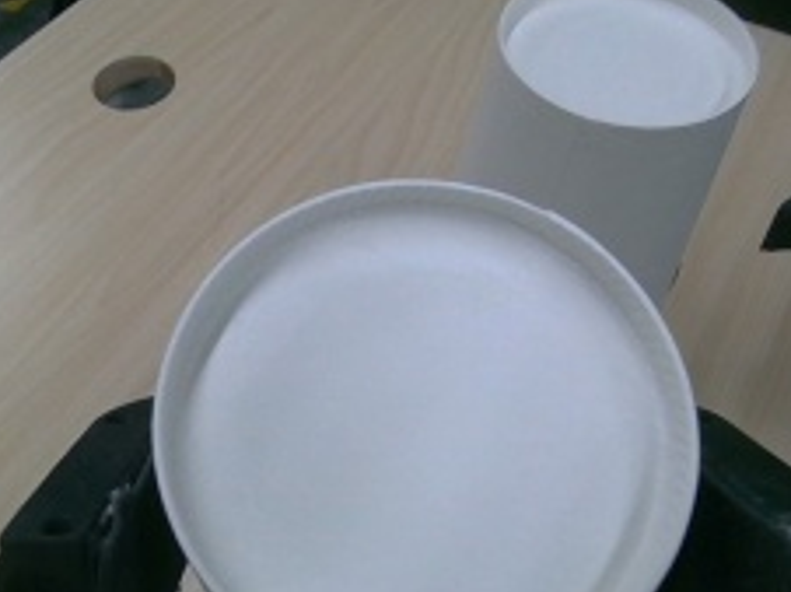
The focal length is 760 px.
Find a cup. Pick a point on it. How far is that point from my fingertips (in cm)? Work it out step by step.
Where the fingertips would meet: at (394, 451), depth ≈ 11.4 cm
Cup: at (621, 78), depth ≈ 15.0 cm
Ahead = object depth - fingertip depth = 15.0 - 11.4 = 3.6 cm
Right of the fingertips ≈ 4.8 cm
Down from the fingertips ≈ -7.1 cm
Distance = √(ahead² + right² + down²) = √(3.6² + 4.8² + (-7.1)²) = 9.3 cm
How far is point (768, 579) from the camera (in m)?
0.07
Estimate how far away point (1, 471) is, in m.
0.33
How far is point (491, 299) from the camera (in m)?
0.08
